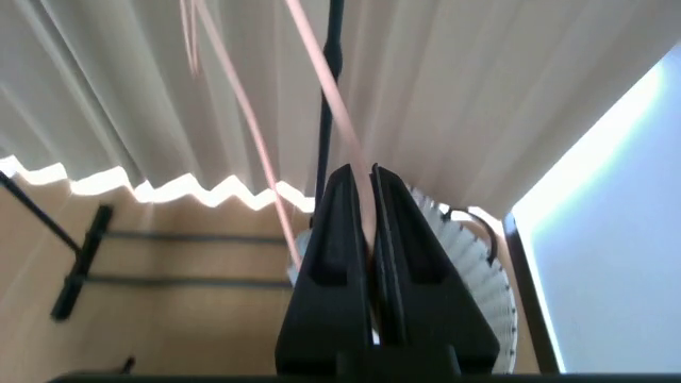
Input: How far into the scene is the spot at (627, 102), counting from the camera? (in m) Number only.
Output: 0.800
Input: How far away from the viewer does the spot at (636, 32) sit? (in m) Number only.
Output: 0.740
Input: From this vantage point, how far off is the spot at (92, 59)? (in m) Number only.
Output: 0.839
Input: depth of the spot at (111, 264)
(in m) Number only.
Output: 1.063
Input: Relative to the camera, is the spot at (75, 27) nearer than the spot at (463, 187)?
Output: Yes.
